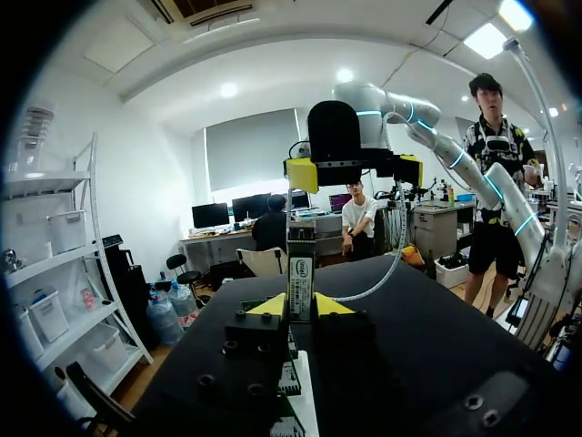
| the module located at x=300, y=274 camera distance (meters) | 0.11 |
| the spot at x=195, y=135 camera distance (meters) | 2.88 |
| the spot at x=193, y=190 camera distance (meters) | 2.96 |
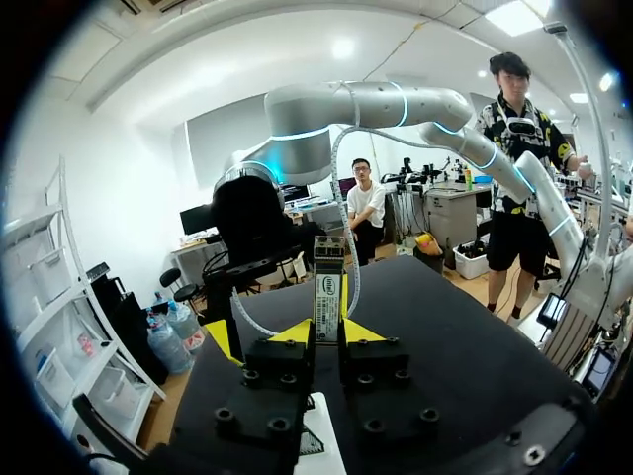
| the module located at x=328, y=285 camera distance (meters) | 0.10 |
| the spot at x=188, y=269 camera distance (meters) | 2.53 |
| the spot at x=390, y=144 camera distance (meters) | 2.84 |
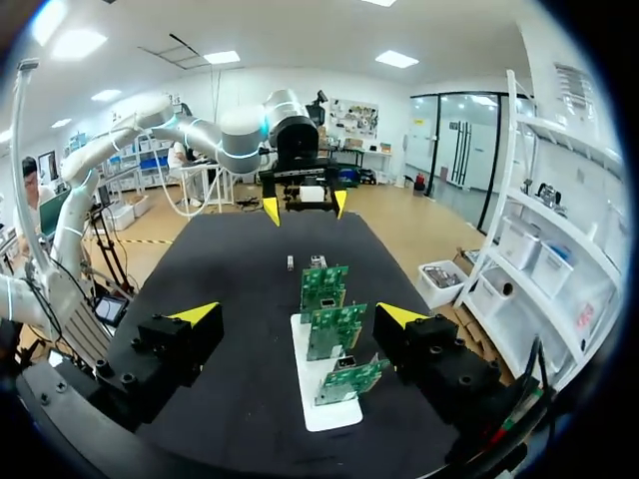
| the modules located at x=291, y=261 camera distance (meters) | 0.54 |
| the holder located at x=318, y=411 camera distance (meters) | 0.22 |
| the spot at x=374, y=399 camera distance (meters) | 0.23 |
